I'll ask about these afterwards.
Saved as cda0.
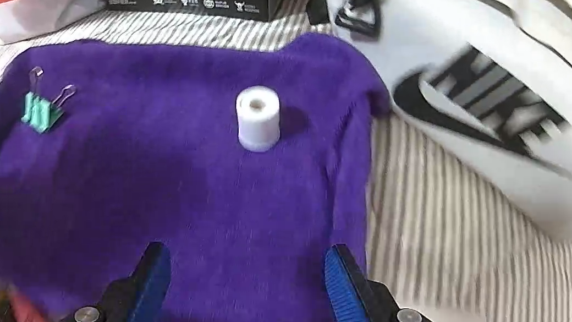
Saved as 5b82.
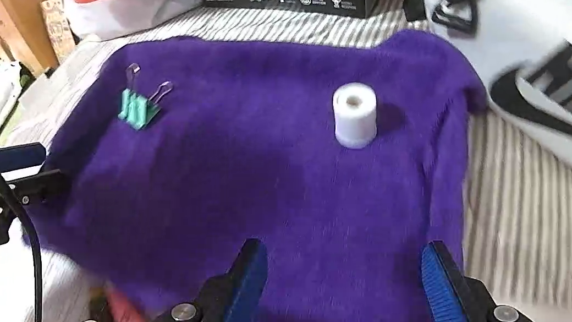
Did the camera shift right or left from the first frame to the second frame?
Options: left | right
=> left
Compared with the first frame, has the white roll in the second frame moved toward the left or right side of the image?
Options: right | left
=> right
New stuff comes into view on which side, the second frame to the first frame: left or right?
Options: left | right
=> right
